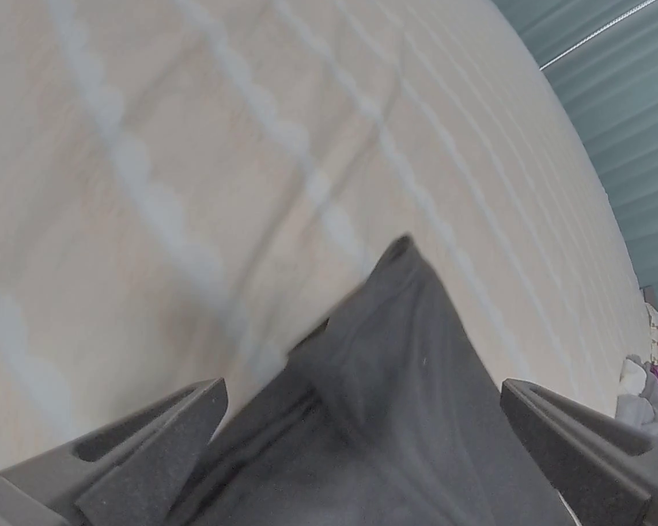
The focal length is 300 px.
Q: Next, the distance between pixel (x=268, y=329) and pixel (x=356, y=381). [metres] No need to be exact.
A: 0.05 metres
Q: Estimate the distance between the camera and pixel (x=252, y=130). [metres] No need to be exact.
A: 0.15 metres
Q: Distance of pixel (x=262, y=311) relative to pixel (x=110, y=384) (metres)? No need to be exact.
A: 0.07 metres
